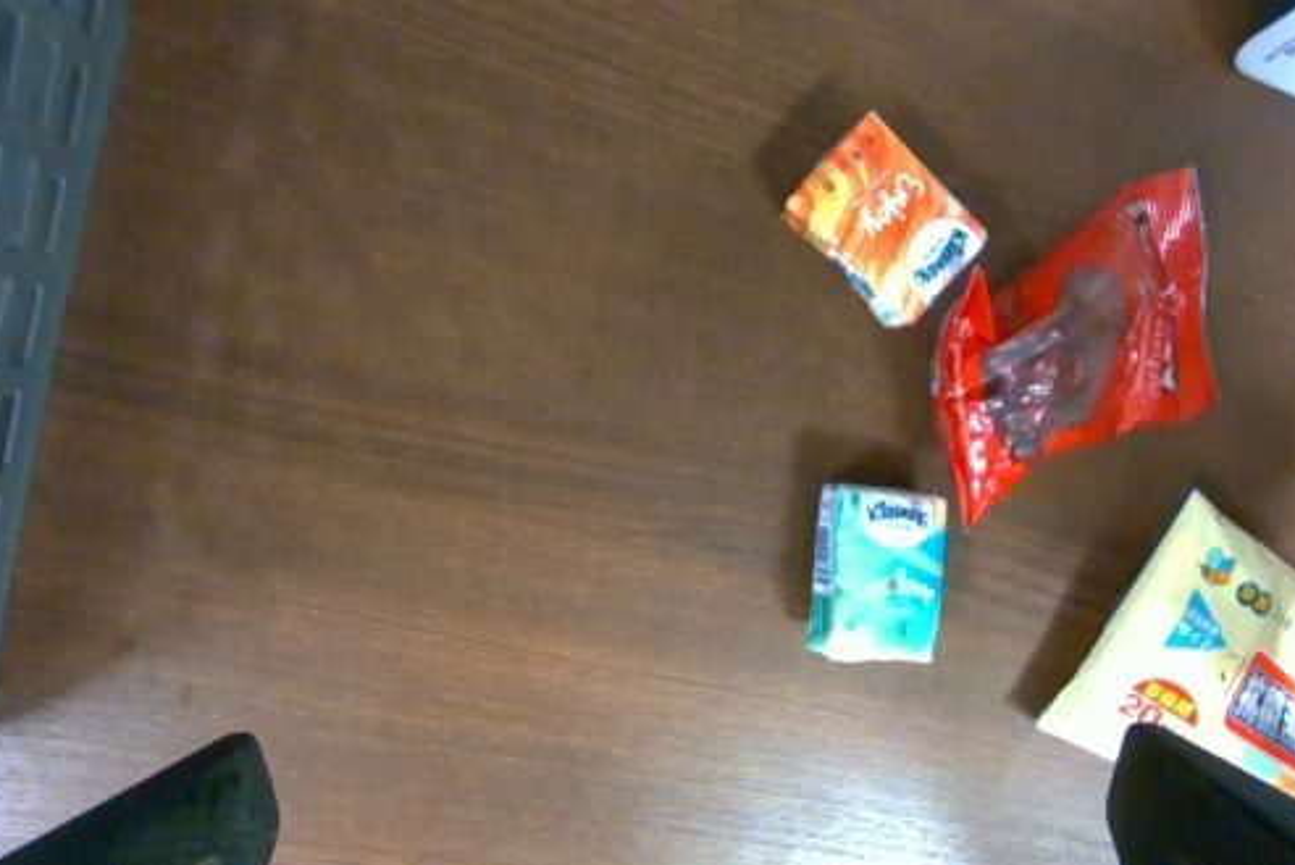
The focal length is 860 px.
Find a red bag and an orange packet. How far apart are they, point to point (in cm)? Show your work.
Red bag: pixel (1073, 356), depth ≈ 36.3 cm
Orange packet: pixel (873, 211), depth ≈ 35.1 cm
Gap in the image plane ≈ 10.5 cm
Depth gap = 36.3 − 35.1 = 1.2 cm
Total distance = √(gap in the image plane² + depth gap²) = √(10.5² + 1.2²) = 10.6 cm
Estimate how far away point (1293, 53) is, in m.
0.386
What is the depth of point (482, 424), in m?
0.359
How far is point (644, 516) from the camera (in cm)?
37.6
